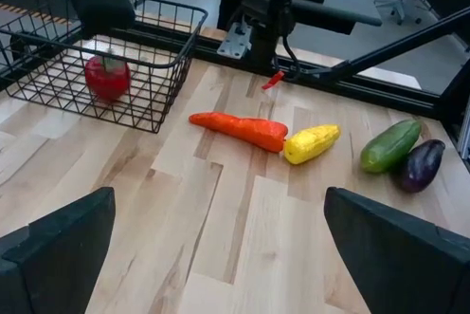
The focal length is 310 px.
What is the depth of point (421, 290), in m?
0.067
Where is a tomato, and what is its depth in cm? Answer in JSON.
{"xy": [106, 71], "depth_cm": 44.5}
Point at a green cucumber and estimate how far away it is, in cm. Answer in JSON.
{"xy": [386, 151], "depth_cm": 42.4}
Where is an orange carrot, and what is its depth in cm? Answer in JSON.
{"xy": [260, 132], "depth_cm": 43.2}
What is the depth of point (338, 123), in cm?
52.3
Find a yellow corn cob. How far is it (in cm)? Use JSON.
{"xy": [315, 138], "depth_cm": 42.2}
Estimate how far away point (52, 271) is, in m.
0.068
